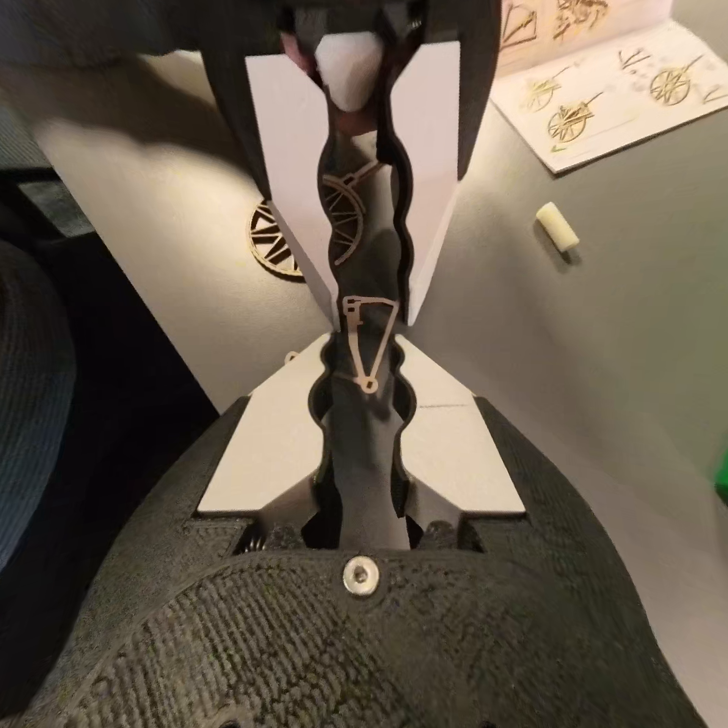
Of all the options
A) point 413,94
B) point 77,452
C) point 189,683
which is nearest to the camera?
point 189,683

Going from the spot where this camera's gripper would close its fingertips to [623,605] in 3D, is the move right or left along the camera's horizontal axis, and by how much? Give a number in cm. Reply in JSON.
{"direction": "right", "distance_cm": 4.3}

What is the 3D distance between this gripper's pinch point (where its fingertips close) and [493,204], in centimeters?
11.6

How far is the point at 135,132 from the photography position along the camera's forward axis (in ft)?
0.649

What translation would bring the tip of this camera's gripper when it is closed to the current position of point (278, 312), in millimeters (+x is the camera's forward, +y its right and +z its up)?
(8, -45, 14)

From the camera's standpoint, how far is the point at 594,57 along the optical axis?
21.5cm

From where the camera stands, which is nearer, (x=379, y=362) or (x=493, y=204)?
(x=379, y=362)

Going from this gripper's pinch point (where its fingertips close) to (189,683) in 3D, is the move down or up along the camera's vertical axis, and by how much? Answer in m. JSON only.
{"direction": "down", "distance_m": 0.055}

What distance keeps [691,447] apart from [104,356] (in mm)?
387

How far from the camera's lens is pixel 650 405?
147 millimetres

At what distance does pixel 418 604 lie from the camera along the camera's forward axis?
0.154 feet

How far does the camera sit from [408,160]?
116 millimetres

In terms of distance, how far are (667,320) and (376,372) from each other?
0.514ft

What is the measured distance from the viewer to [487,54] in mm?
104

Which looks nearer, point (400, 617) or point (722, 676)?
point (400, 617)

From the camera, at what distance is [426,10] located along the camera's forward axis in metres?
0.098

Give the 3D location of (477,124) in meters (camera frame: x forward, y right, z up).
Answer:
(0.112, 0.042, 0.088)

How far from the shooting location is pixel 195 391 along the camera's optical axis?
0.284 metres

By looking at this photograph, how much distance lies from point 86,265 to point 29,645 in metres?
0.288

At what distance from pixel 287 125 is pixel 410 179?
4.8cm

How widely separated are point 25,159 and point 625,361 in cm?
51.7

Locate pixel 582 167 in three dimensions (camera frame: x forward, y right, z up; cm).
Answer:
(18.9, 13.5, 12.1)

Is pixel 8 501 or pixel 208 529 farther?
pixel 8 501

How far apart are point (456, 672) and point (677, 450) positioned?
166 mm

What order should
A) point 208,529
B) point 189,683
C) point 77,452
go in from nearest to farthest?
point 189,683
point 208,529
point 77,452

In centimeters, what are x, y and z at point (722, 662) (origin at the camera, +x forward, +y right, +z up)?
(11.8, 13.9, -11.6)

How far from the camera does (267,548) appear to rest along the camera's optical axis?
0.058 meters
